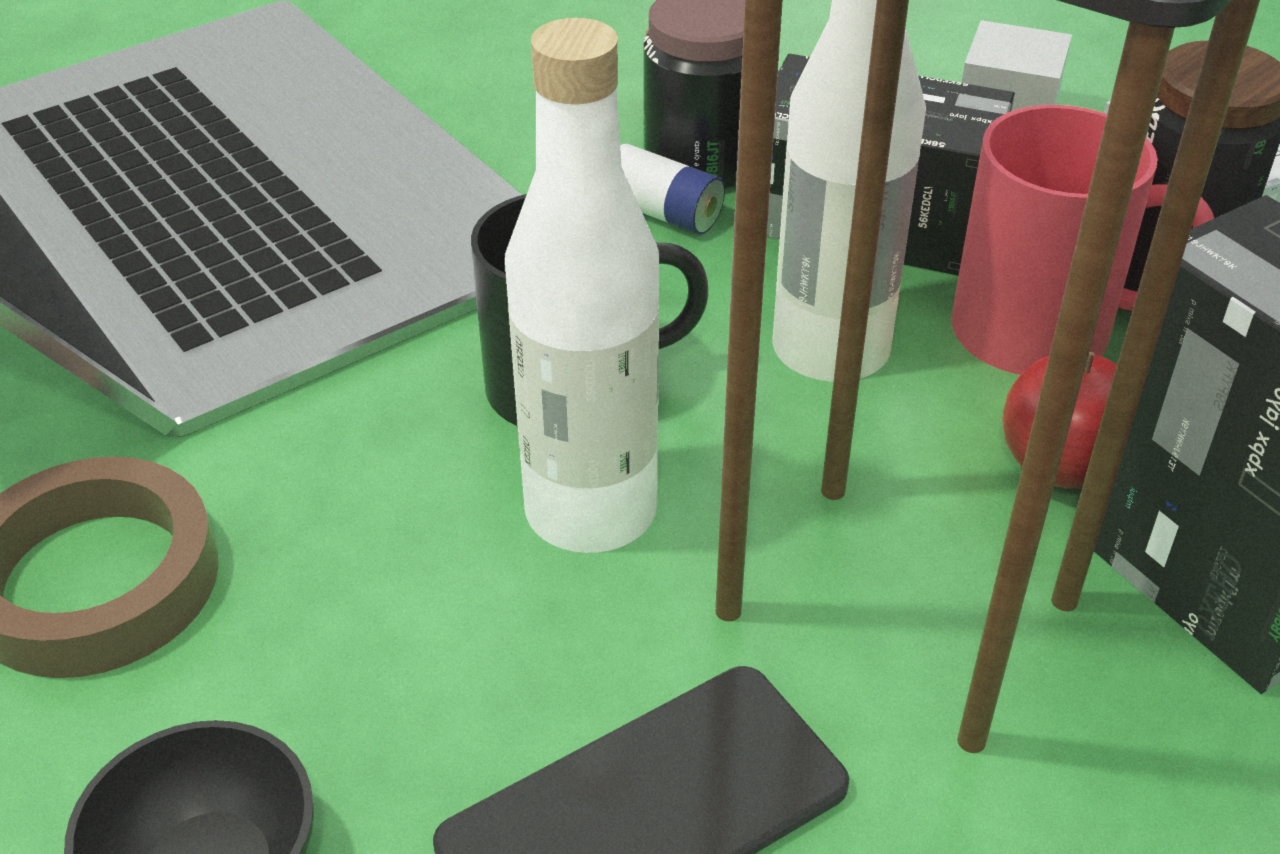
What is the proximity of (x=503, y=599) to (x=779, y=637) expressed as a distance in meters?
0.118

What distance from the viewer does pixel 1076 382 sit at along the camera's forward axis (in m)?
0.448

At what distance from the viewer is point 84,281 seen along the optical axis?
777mm

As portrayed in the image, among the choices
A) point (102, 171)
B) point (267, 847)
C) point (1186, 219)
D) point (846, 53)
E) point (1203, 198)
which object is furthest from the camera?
point (102, 171)

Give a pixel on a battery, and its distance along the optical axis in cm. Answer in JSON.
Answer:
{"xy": [673, 190], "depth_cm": 81.0}

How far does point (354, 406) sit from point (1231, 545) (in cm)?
39.9

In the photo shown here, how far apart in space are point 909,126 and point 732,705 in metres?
0.260

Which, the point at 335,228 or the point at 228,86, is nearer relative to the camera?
the point at 335,228

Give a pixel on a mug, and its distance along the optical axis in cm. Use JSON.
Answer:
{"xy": [1039, 233], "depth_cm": 68.4}

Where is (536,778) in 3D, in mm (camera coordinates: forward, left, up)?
(559, 39, -132)

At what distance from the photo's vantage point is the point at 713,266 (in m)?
0.806

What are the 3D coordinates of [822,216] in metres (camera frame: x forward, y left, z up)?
(0.674, -0.082, 0.095)

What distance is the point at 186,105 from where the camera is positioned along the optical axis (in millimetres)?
904

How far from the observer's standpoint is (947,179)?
76.2cm

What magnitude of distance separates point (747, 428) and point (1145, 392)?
16.4cm

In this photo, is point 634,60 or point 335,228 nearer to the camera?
point 335,228

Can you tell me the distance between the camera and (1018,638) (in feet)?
2.027

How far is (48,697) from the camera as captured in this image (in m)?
0.597

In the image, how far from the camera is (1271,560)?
563 mm
